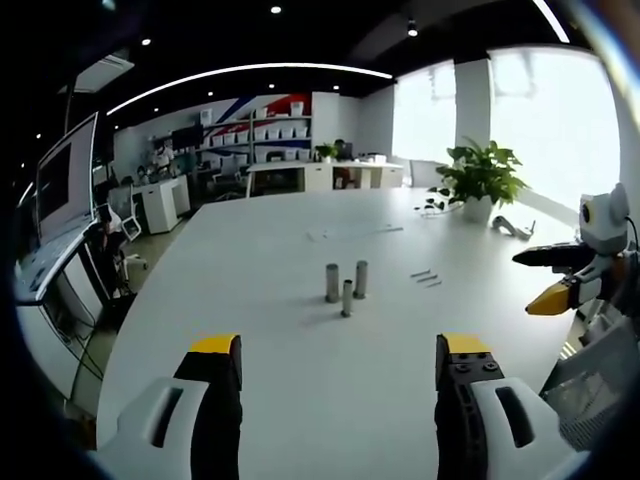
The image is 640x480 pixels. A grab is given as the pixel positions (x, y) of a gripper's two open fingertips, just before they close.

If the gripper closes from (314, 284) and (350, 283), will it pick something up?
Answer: Yes

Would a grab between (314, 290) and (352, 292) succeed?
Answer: No

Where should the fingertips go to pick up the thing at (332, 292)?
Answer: [[319, 283], [344, 283]]

